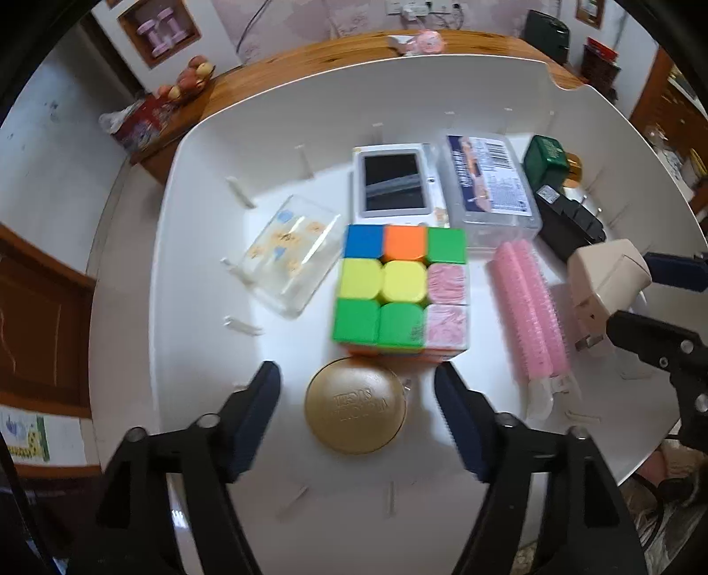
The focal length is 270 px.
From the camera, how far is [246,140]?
0.513 ft

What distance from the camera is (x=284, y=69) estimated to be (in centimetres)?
31.0

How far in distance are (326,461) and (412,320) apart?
0.10 metres

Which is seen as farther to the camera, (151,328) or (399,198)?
(399,198)

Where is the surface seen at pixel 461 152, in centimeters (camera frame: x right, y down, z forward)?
(7.1, -9.5, 15.3)

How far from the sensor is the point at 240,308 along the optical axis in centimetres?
16.1

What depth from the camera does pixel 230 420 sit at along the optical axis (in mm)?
74

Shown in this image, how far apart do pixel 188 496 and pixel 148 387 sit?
1256 mm

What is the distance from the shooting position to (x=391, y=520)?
11.8cm

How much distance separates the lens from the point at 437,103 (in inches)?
6.28

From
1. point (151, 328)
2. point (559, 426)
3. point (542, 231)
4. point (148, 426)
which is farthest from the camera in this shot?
point (148, 426)

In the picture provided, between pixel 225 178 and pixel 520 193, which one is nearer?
pixel 520 193

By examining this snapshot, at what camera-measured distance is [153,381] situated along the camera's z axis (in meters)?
0.08

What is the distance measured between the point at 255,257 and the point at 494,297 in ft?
0.49

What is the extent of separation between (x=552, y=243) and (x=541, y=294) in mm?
52

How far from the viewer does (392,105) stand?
0.16m

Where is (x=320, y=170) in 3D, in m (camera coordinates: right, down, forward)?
(-0.028, -0.100, 0.200)
